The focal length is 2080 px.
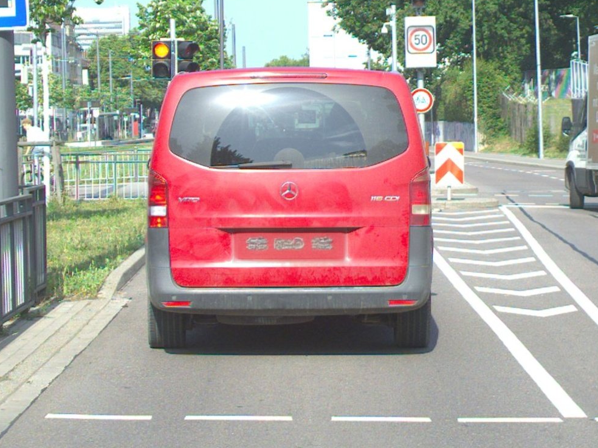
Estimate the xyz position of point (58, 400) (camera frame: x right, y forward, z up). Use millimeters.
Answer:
(-1312, 11401, -956)

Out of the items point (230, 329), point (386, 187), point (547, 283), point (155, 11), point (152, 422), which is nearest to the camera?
point (152, 422)

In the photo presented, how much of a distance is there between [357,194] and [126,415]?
8.09ft

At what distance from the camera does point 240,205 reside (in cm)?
1274

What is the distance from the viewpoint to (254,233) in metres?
12.7

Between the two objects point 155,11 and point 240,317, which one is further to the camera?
point 155,11

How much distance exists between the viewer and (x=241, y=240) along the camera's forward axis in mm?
12710

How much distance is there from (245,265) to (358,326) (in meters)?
1.21

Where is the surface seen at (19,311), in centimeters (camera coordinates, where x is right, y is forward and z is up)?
(-200, 1495, -62)

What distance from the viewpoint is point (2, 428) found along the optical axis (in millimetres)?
10410

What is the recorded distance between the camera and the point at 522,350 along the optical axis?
1382cm

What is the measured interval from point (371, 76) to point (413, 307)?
1443 mm

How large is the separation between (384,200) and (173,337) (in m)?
1.65

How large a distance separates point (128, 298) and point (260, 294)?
5.25 m

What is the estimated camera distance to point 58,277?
57.6 ft

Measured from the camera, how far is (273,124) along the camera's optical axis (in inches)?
499

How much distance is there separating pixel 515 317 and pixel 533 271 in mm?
4730

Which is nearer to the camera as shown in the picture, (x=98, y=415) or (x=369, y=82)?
(x=98, y=415)

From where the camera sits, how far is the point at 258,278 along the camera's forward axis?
1273 centimetres

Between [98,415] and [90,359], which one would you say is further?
[90,359]

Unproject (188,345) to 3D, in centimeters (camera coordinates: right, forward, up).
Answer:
(-71, 1339, -78)

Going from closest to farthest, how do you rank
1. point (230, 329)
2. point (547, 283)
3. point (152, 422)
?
1. point (152, 422)
2. point (230, 329)
3. point (547, 283)

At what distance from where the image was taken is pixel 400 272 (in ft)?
41.8
